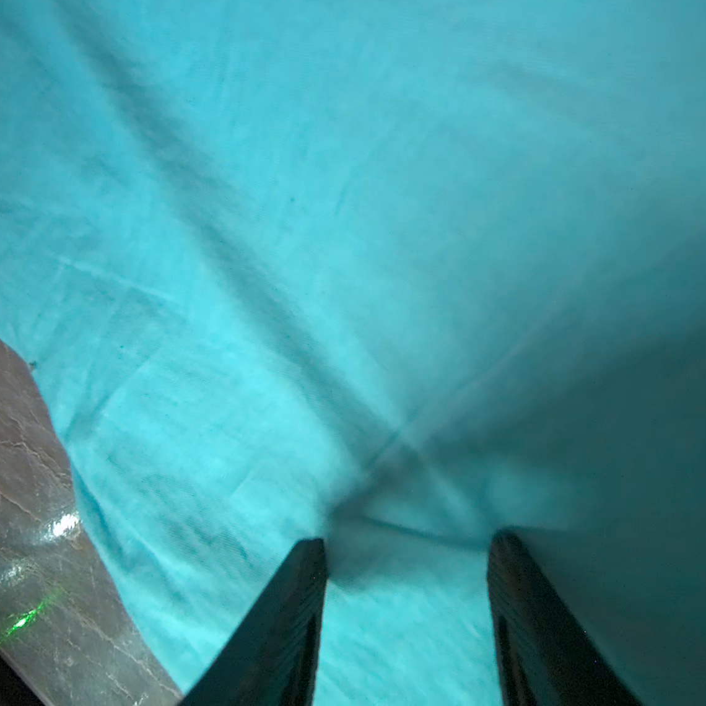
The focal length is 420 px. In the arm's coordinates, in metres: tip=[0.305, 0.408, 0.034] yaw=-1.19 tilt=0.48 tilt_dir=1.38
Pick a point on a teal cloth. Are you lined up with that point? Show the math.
Teal cloth: pixel (427, 255)
Going straight down, the gripper lands at: (408, 559)
Gap right in the image: about 0.001 m
Gap up in the image: about 0.065 m
Image right, in the arm's axes = (cos(yaw), sin(yaw)) = (cos(-1.19), sin(-1.19)) = (0.372, -0.928)
Image up, in the arm's axes = (-sin(yaw), cos(yaw)) = (0.928, 0.372)
Move = gap right * image right + gap up * image up = 0.001 * (0.372, -0.928) + 0.065 * (0.928, 0.372) = (0.061, 0.023) m
Goal = tip + move = (0.305, 0.408) + (0.061, 0.023) = (0.366, 0.431) m
Length of the move = sqrt(0.061^2 + 0.023^2) = 0.065 m
Lined up (within 0.02 m)? 0.065 >= 0.02, so no
